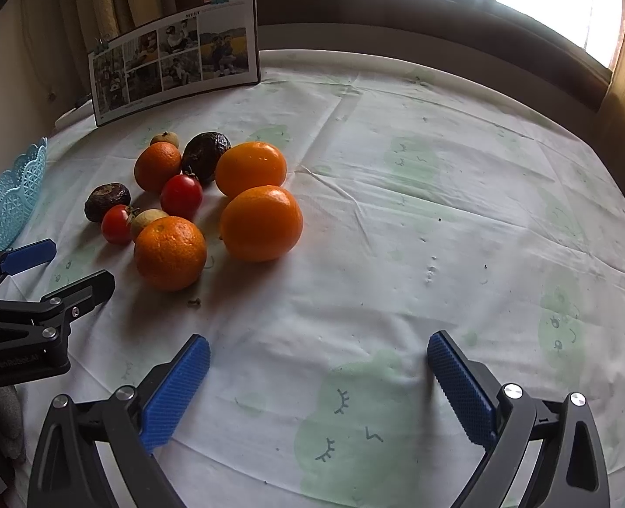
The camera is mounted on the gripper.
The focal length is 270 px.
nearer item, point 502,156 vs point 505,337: point 505,337
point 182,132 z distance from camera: 23.5 cm
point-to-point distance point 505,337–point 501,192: 12.2 cm
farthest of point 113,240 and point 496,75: point 496,75
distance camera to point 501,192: 17.0 cm
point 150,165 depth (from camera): 15.7 cm
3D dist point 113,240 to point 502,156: 33.3 cm
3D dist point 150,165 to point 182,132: 10.3 cm
